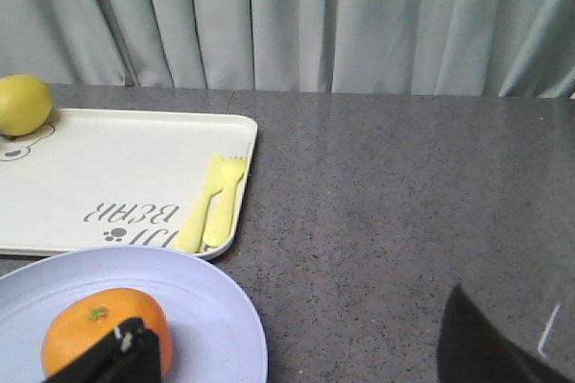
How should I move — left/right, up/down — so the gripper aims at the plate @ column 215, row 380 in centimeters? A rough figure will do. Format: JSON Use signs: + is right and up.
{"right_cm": -5, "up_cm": -13}
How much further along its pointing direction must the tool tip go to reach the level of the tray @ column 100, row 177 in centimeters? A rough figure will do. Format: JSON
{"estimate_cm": 38}
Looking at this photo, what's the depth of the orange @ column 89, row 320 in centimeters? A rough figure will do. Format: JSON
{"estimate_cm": 27}
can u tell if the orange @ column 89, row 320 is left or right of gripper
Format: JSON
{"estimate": "left"}
